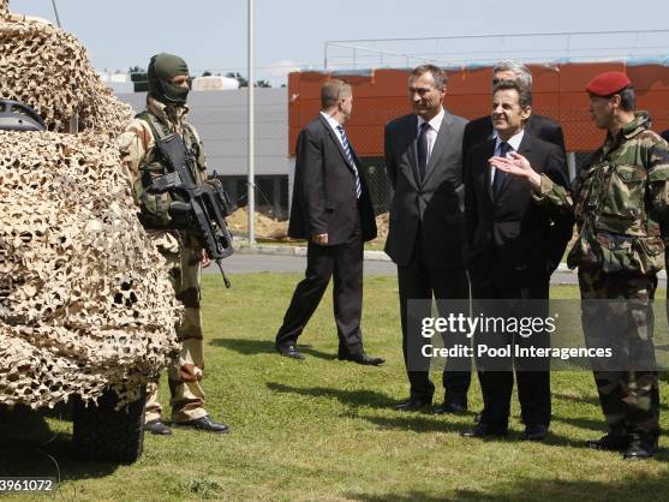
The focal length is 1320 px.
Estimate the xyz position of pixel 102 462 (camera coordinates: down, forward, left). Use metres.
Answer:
(1.10, 6.88, 1.21)

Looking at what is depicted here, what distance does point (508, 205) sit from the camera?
7.78 m

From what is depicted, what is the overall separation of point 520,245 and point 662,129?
954 inches

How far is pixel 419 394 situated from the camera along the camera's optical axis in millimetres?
8997

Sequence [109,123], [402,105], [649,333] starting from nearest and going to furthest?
[649,333] → [109,123] → [402,105]

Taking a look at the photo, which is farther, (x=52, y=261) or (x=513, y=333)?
(x=513, y=333)

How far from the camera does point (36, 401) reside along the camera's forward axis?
226 inches

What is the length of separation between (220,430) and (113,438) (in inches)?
51.3

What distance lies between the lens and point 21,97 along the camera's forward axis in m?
7.88

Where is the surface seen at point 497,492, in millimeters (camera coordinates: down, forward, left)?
(1193, 6504, -805)

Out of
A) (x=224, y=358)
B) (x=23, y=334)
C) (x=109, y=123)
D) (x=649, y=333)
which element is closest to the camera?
(x=23, y=334)

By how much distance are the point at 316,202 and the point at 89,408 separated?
4.59 metres

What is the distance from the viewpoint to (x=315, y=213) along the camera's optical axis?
433 inches

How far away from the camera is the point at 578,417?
8.62 meters

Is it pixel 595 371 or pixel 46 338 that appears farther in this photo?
pixel 595 371

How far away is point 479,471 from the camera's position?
7.01 metres

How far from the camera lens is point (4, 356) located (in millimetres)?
5640

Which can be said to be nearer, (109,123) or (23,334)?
(23,334)

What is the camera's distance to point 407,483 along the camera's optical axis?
667cm

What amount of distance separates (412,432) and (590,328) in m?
1.33

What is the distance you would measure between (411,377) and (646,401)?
2111 mm

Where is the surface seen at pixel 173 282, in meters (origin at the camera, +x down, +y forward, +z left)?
(0.19, 7.90, 0.96)

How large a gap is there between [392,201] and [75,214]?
346 centimetres
